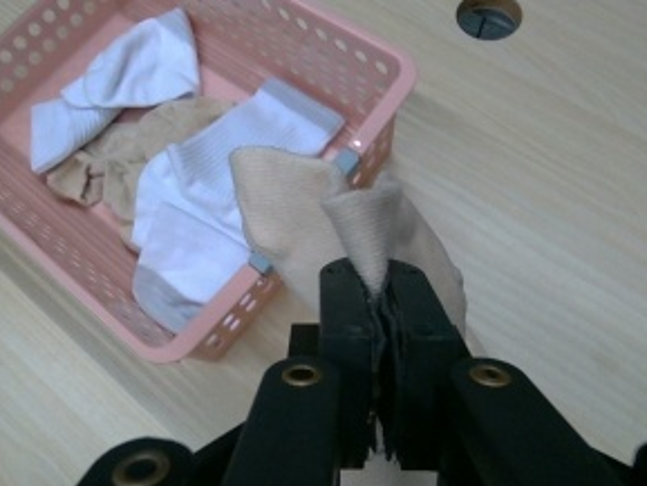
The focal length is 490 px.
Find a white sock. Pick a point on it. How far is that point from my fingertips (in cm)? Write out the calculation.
Where the fingertips would meet: pixel (364, 296), depth ≈ 11.2 cm
White sock: pixel (283, 119), depth ≈ 34.8 cm
Ahead = object depth - fingertip depth = 34.8 - 11.2 = 23.6 cm
Right of the fingertips ≈ -3.9 cm
Down from the fingertips ≈ -11.3 cm
Distance = sqrt(ahead^2 + right^2 + down^2) = sqrt(23.6^2 + (-3.9)^2 + (-11.3)^2) = 26.5 cm
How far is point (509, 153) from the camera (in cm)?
33.4
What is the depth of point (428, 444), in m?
0.079
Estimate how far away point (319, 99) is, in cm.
35.5
